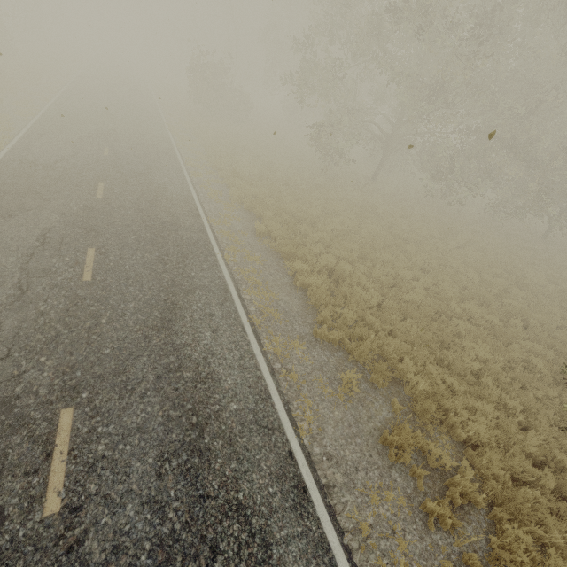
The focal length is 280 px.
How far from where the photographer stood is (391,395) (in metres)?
6.95

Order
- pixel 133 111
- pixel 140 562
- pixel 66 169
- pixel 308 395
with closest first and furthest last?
1. pixel 140 562
2. pixel 308 395
3. pixel 66 169
4. pixel 133 111

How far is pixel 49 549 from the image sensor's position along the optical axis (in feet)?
11.5

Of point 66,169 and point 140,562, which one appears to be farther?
point 66,169

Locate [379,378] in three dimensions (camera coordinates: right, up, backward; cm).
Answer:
(238, -236, -701)

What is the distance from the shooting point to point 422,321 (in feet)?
31.4

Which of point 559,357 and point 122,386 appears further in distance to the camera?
point 559,357

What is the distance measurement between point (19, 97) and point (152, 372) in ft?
81.3

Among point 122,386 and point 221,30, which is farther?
point 221,30

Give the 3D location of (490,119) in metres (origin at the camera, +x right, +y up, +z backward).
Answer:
(11.85, 9.41, -16.23)

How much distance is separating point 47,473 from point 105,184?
1072 centimetres

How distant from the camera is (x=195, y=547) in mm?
3836

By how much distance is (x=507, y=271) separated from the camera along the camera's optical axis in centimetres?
1506

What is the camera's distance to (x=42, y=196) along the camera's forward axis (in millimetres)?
9758

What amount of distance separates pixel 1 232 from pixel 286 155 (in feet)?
64.3

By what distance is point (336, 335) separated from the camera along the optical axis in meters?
7.74

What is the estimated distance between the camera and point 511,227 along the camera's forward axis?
21.7 meters

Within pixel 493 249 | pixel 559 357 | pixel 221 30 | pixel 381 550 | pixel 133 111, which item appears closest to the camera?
pixel 381 550

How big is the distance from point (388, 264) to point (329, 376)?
6325 mm

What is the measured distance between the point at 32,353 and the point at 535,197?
78.0 feet

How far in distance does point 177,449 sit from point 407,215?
17920 millimetres

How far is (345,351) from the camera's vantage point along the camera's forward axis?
7.75 m

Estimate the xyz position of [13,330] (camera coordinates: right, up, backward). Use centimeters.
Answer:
(-539, -93, -566)
